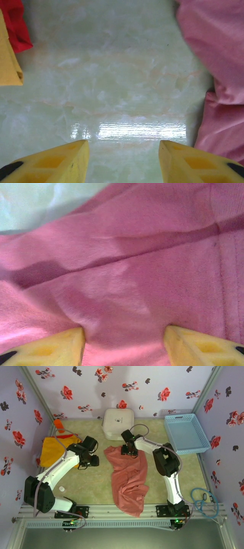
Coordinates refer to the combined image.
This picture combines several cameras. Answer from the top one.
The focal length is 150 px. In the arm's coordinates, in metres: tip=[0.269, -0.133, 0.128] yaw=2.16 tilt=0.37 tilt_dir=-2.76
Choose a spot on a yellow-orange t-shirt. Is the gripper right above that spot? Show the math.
Yellow-orange t-shirt: pixel (8, 64)
Where the gripper would land: (117, 100)
Offset right in the picture ≈ -0.117 m
Offset up in the picture ≈ 0.047 m
Picture right, in the arm's axes = (cos(yaw), sin(yaw)) = (cos(2.16), sin(2.16)) = (-0.556, 0.831)
Picture up, in the arm's axes = (-sin(yaw), cos(yaw)) = (-0.831, -0.556)
Move = offset right * picture right + offset up * picture up = -0.117 * (-0.556, 0.831) + 0.047 * (-0.831, -0.556) = (0.026, -0.123) m
Target = tip + move = (0.269, -0.133) + (0.026, -0.123) = (0.295, -0.256) m
Length of the move = sqrt(0.026^2 + (-0.123)^2) = 0.126 m
Lined up (within 0.02 m)? 0.126 >= 0.02, so no
